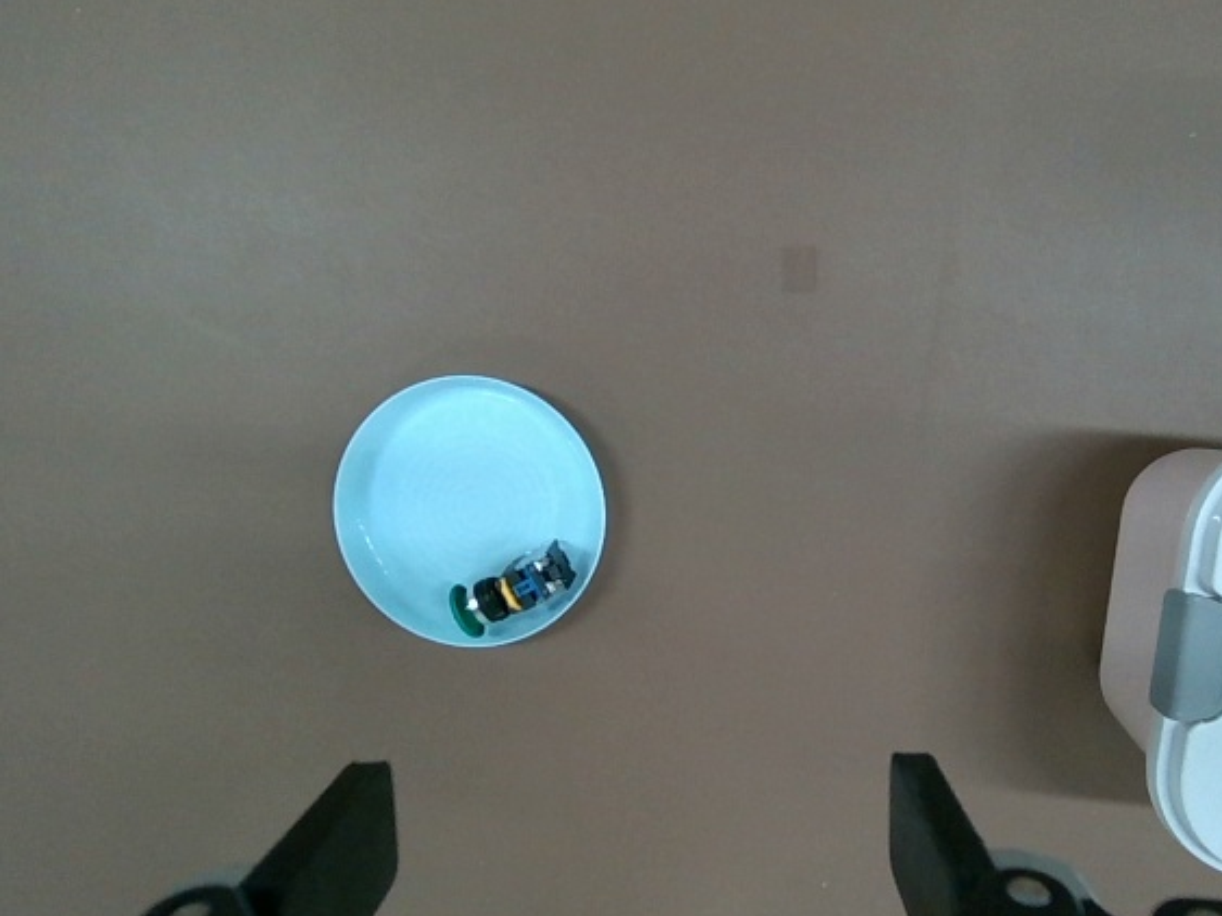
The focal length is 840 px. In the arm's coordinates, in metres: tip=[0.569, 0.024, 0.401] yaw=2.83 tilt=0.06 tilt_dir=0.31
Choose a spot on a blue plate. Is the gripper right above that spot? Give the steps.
Blue plate: at (465, 474)
Going straight down, the gripper lands at: (715, 474)
Gap right in the picture ≈ -0.172 m
Gap up in the picture ≈ 0.001 m
Picture right, in the arm's axes = (cos(yaw), sin(yaw)) = (cos(2.83), sin(2.83)) = (-0.952, 0.307)
Picture up, in the arm's axes = (-sin(yaw), cos(yaw)) = (-0.307, -0.952)
Move = gap right · picture right + gap up · picture up = -0.172 · (-0.952, 0.307) + 0.001 · (-0.307, -0.952) = (0.163, -0.054) m
Target = tip + move = (0.569, 0.024) + (0.163, -0.054) = (0.732, -0.030) m
Distance to move = √(0.163² + (-0.054)²) = 0.172 m
Lined up (within 0.02 m)? 0.172 ≥ 0.02, so no
